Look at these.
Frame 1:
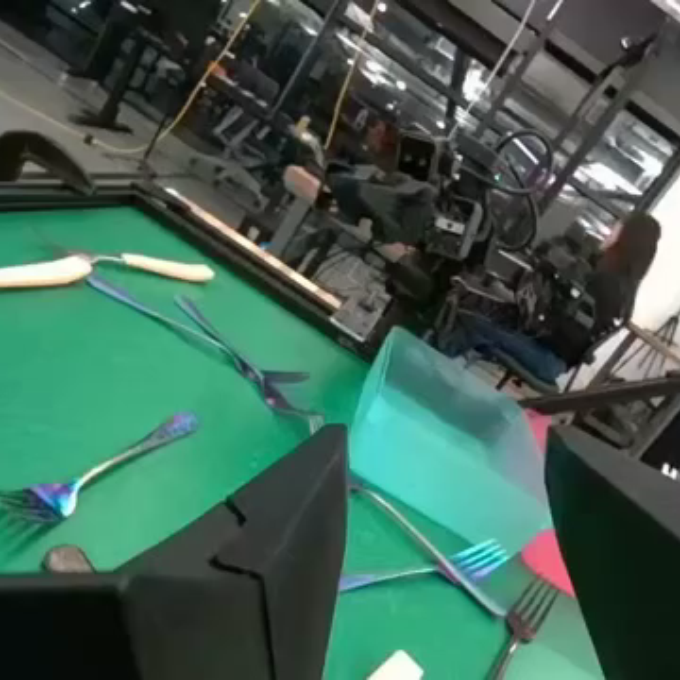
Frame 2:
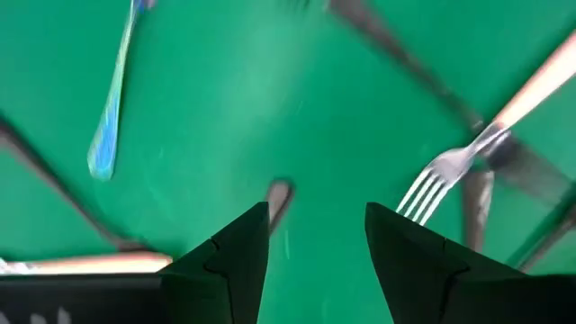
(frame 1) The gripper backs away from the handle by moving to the right.
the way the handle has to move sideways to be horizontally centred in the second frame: left.
